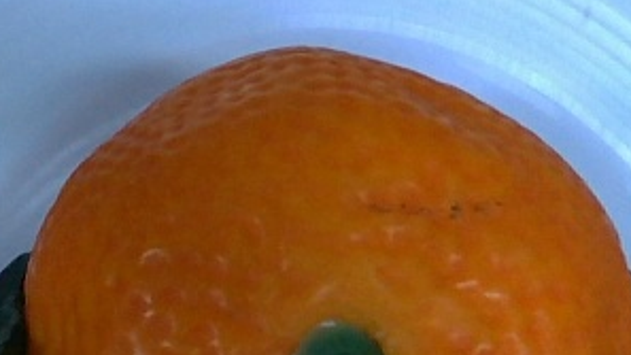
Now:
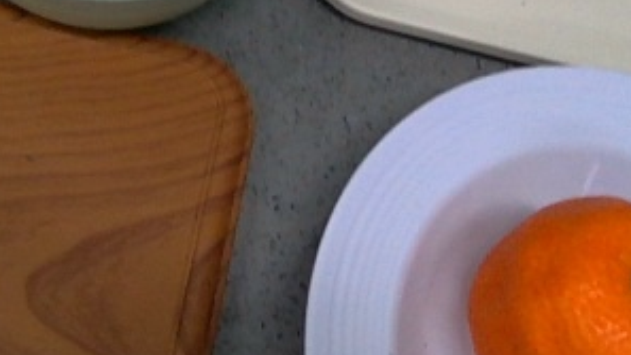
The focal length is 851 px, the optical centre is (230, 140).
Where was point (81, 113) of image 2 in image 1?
out of view
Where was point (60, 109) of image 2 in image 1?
out of view
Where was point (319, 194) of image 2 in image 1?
out of view
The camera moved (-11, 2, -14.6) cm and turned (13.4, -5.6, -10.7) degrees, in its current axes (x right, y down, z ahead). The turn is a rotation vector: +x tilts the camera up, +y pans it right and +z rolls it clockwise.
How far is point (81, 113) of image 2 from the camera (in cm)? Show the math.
Same point in image 1: out of view, so can't triangulate
Depth ≈ 31.0 cm
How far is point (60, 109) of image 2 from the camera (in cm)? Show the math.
Same point in image 1: out of view, so can't triangulate
Depth ≈ 30.9 cm
